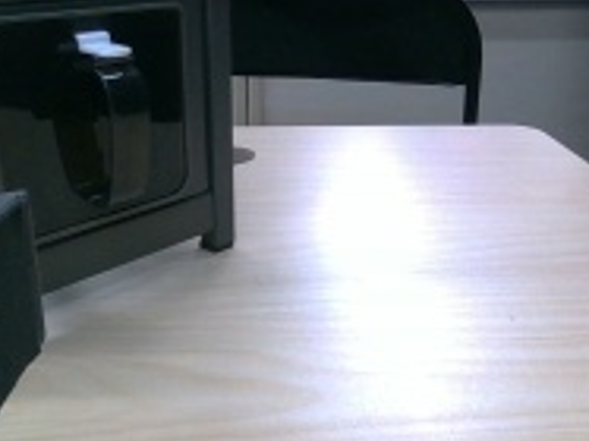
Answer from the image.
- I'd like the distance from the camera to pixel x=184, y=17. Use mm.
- Somewhere near 255 mm.
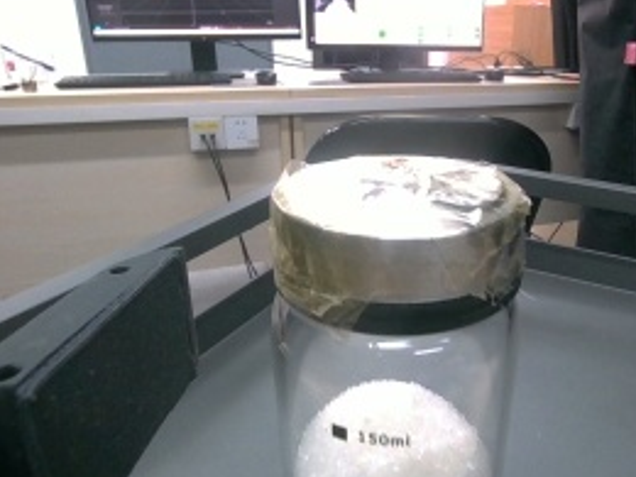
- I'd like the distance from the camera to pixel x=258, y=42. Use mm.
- Somewhere near 1845 mm.
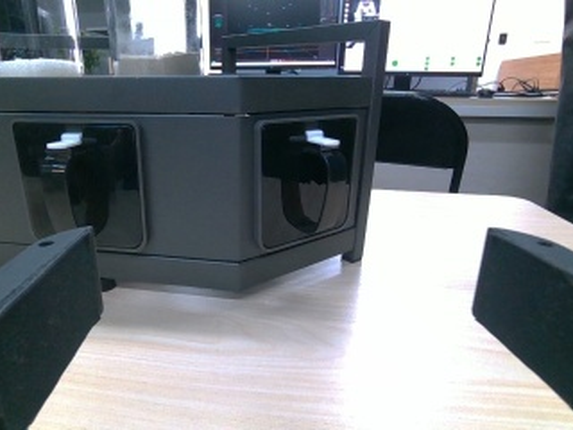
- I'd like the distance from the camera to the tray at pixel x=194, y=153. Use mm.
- Somewhere near 213 mm.
